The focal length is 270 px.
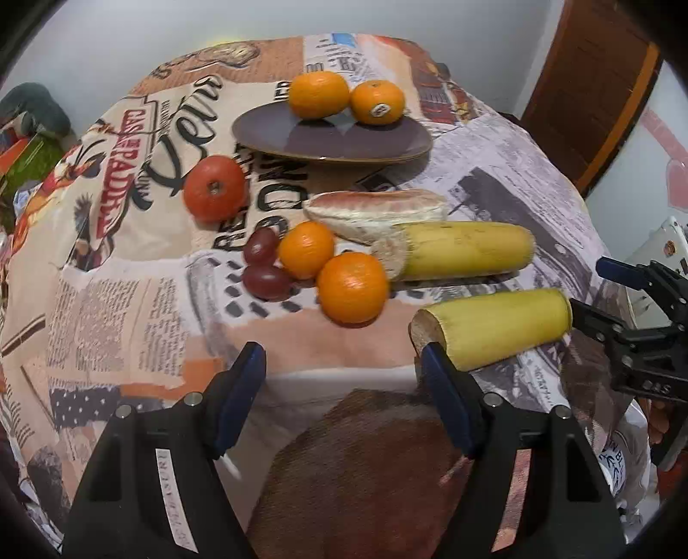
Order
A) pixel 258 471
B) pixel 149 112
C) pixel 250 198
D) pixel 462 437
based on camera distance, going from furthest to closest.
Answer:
pixel 149 112, pixel 250 198, pixel 258 471, pixel 462 437

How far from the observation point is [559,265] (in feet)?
0.591

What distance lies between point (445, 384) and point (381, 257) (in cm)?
8.1

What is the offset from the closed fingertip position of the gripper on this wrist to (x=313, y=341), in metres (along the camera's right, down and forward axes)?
(-0.016, -0.003, 0.000)

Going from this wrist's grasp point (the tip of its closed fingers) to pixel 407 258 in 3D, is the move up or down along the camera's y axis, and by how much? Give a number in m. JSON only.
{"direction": "up", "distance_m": 0.044}

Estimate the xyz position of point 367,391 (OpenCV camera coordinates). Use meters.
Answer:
(0.010, 0.051, 0.110)

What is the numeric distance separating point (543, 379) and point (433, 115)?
0.326 m

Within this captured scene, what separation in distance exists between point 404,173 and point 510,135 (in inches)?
9.13

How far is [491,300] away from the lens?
0.121 m

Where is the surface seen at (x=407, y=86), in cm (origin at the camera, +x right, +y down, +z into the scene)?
(9.7, -29.7, 32.5)

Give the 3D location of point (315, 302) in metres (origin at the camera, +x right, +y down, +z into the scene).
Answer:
(-0.016, 0.014, 0.148)

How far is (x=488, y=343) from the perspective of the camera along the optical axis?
0.110 meters

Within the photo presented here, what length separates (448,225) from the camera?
141 millimetres

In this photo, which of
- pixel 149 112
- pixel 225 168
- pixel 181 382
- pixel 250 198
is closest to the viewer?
pixel 181 382

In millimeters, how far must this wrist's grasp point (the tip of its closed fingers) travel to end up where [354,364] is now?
12

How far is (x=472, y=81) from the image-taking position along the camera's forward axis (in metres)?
1.256

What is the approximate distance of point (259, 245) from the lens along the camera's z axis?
151mm

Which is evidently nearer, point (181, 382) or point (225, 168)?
point (181, 382)

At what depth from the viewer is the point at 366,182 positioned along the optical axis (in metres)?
0.202

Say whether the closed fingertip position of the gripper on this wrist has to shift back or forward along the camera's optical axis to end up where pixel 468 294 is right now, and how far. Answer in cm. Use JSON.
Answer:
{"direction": "forward", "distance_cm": 2.5}

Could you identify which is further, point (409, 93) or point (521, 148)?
point (409, 93)

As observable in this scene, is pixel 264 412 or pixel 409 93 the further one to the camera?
pixel 409 93

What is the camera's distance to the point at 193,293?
0.142m

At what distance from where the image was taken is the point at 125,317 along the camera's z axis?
121 millimetres

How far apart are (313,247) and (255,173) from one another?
10.9 centimetres

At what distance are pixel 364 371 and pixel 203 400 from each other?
0.074 metres

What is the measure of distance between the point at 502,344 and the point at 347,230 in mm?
113
